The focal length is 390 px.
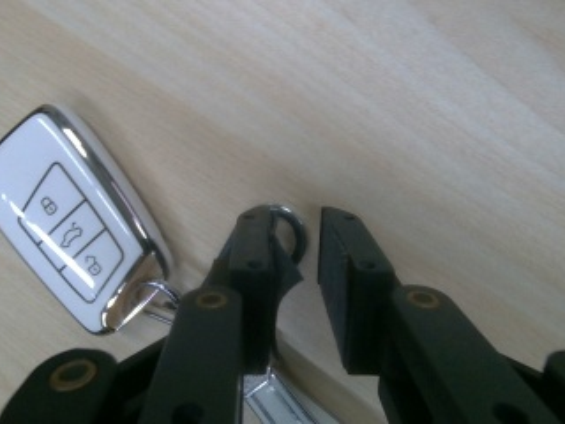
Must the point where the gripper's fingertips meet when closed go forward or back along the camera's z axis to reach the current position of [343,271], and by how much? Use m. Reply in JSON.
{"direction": "back", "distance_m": 0.037}

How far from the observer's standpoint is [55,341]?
13.7cm

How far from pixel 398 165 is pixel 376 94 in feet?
0.067

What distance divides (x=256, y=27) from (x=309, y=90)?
24 millimetres

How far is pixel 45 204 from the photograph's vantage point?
4.30 inches

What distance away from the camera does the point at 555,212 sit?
0.351 feet

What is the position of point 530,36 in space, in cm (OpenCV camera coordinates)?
(6.3, -4.5, 10.0)

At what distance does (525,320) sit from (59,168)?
141 mm

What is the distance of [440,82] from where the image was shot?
105mm

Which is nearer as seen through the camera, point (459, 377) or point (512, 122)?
point (459, 377)

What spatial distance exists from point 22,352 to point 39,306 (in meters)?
0.022

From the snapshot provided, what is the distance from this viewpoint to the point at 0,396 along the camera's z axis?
14.5 cm

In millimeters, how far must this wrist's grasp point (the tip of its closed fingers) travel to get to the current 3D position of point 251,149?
28

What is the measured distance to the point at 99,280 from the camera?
112 mm

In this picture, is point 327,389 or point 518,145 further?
point 327,389

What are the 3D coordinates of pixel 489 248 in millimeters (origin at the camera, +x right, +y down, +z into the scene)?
(58, 10, 111)

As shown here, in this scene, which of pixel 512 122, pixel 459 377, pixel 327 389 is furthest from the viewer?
pixel 327 389

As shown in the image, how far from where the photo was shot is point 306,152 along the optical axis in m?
0.113

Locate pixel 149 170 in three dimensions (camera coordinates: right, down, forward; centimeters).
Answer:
(-4.3, -1.3, 12.0)

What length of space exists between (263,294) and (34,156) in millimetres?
84

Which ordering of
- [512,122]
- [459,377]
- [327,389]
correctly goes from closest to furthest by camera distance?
[459,377]
[512,122]
[327,389]

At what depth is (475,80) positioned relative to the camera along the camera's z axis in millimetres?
104

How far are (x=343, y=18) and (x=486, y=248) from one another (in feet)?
0.247

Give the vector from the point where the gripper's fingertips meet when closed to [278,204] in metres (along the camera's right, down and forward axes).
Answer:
(-0.004, -0.009, 0.004)

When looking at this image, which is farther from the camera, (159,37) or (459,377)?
(159,37)

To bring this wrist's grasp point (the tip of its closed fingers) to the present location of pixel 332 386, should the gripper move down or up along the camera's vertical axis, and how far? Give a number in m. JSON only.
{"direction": "down", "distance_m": 0.050}

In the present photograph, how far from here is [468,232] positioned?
4.37 inches
